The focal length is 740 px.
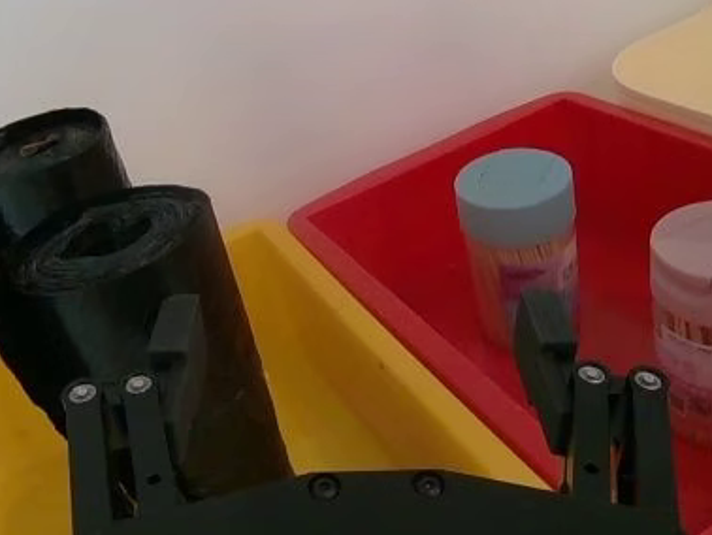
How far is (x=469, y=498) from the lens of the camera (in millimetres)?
109

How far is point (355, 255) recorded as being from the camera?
394 millimetres

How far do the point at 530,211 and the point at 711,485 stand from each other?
0.123 m

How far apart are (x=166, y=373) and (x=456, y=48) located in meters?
0.342

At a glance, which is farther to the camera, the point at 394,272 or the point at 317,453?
the point at 394,272

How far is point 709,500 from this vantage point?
0.907ft

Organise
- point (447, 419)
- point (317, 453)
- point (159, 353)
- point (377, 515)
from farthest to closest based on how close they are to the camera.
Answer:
point (317, 453) → point (447, 419) → point (159, 353) → point (377, 515)

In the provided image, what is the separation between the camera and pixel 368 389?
1.007 feet

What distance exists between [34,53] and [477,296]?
238 millimetres

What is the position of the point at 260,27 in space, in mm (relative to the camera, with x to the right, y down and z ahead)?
(-49, -125, 377)

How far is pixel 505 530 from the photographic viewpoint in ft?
0.342

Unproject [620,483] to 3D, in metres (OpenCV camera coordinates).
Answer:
(0.045, 0.037, 0.129)

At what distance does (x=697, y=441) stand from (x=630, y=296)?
0.101 meters

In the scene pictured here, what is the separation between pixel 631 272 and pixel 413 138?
0.482ft

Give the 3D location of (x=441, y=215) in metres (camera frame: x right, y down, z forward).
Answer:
(0.047, -0.029, 0.412)

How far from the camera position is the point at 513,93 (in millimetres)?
469

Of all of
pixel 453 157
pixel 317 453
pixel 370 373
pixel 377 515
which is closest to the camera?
pixel 377 515

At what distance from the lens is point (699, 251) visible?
0.252 meters

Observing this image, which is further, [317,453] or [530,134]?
[530,134]

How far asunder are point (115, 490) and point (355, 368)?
191 millimetres

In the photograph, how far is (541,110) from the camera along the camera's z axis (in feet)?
1.387

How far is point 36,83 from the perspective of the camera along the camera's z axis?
0.341m

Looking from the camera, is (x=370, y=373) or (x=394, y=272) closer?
(x=370, y=373)
